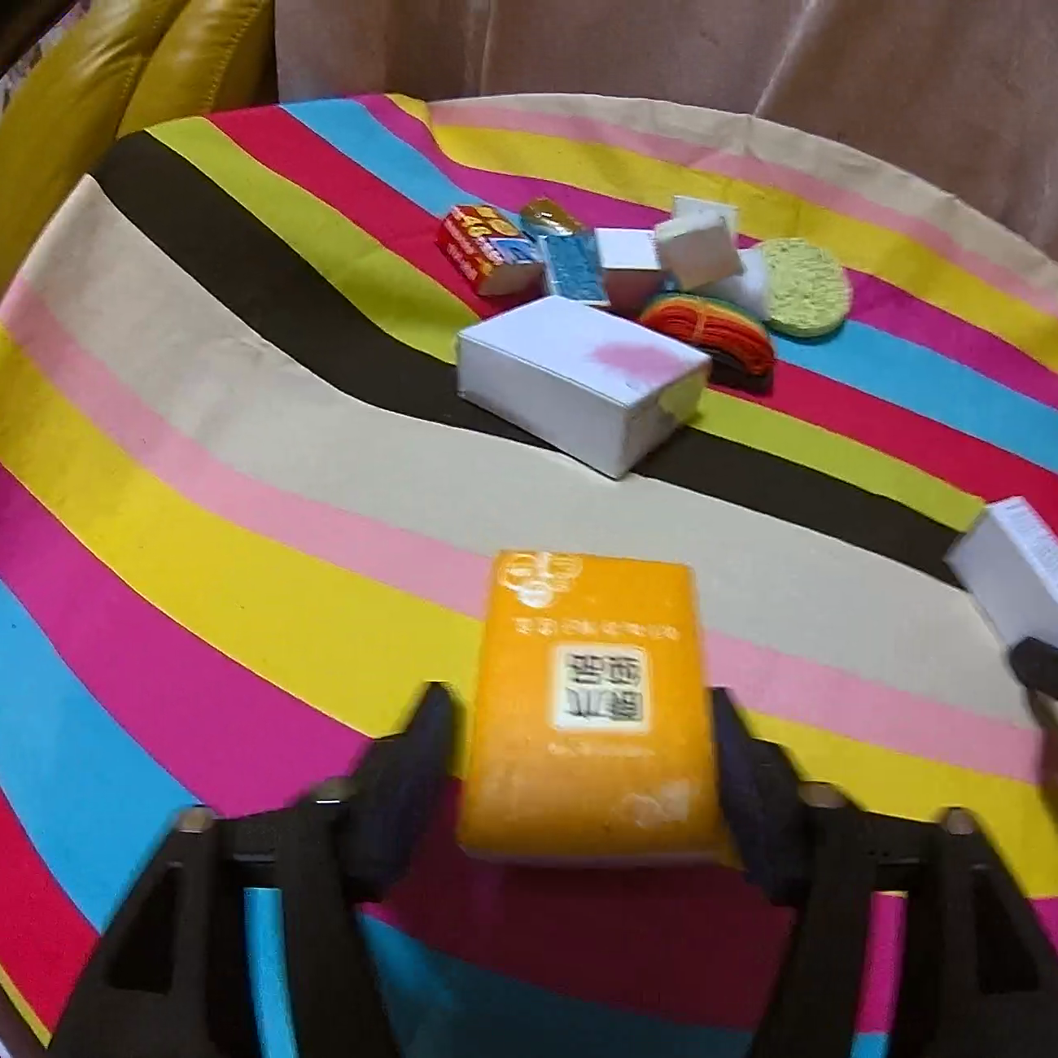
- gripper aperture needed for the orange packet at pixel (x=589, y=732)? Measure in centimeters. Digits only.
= 4.8
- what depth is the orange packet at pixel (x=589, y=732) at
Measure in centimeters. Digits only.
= 9.4
